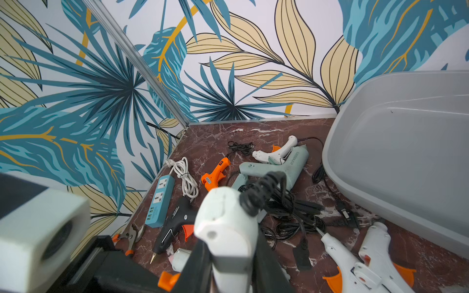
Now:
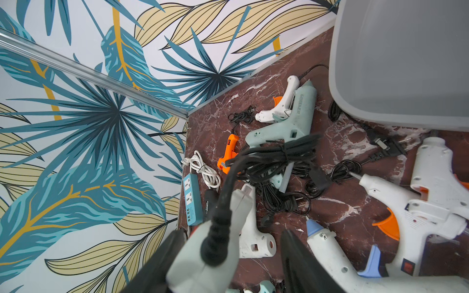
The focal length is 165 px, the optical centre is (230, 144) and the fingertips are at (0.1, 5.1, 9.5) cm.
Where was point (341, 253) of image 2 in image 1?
out of view
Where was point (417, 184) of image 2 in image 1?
[363, 252]
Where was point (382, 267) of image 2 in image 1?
out of view
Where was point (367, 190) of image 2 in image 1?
[326, 246]
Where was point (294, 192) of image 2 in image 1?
[265, 228]
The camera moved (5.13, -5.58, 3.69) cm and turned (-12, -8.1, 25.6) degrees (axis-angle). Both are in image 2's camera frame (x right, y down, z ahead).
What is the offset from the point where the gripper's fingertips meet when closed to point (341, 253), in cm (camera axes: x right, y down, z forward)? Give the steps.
Match in image 1: out of view, so can't triangulate
Estimated depth ≈ 25.3 cm
Right of the camera ≈ 17.1 cm
Down from the camera ≈ 15.7 cm
Offset = (right, down, depth) − fingertips = (17.1, 15.7, 25.3) − (0.1, 5.1, 9.5) = (17.0, 10.6, 15.8) cm
Would closing now pinch that exact spot? no
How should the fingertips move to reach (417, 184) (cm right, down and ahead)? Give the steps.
Match in image 1: (363, 252)
Lens distortion: small, but non-square pixels can throw off triangulation
Estimated depth ≈ 21.1 cm
Right of the camera ≈ 24.0 cm
Down from the camera ≈ 4.8 cm
Offset = (right, down, depth) − fingertips = (24.0, 4.8, 21.1) − (0.1, 5.1, 9.5) = (23.9, -0.3, 11.6) cm
Would closing now pinch that exact spot? no
